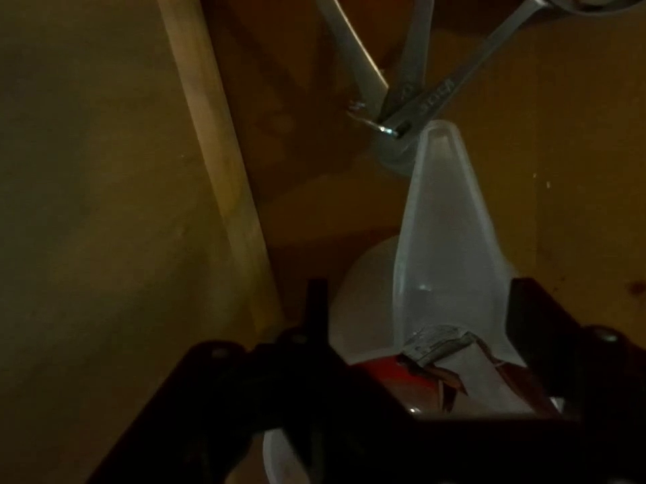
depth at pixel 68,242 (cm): 14.5
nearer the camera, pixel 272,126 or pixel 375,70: pixel 375,70
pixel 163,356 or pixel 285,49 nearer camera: pixel 163,356
